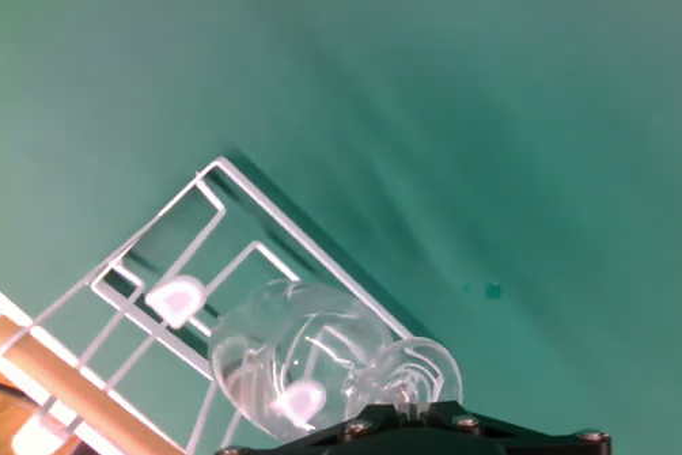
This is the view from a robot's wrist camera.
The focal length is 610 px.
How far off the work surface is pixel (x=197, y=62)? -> Around 0.0 cm.
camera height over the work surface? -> Around 41.9 cm.
